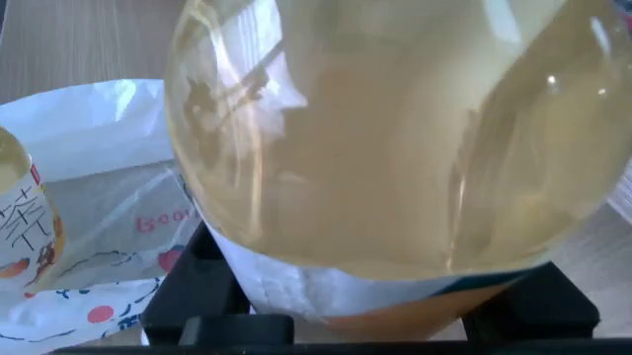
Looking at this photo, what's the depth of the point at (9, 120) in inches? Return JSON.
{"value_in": 11.0}
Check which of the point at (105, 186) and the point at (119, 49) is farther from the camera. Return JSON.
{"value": "point at (119, 49)"}
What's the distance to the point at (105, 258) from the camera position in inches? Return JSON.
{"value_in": 11.5}
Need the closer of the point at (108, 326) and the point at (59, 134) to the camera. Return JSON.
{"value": "point at (108, 326)"}
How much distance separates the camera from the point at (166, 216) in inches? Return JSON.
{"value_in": 13.2}
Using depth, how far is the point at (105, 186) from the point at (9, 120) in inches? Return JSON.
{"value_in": 3.7}
